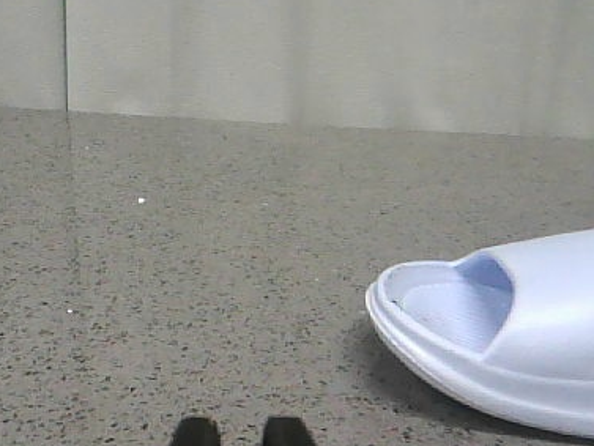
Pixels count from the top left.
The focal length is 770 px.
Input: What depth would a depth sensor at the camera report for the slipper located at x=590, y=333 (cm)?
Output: 26.1 centimeters.
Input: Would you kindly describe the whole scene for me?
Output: A smooth, speckled grey-brown floor fills most of the view, with a plain pale surface running across the back. A whitish slide-style slipper sits at the right and is partly cut off by the edge of the picture. Two dark gripper tips poke up at the bottom.
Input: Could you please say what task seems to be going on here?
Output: The gripper may be approaching the slipper to pick it up or move it, though it isn't touching it yet.
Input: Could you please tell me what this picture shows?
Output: It shows a pale, open-toed slipper resting on a speckled grey-brown floor, seen from a camera just behind the dark tips of a gripper.
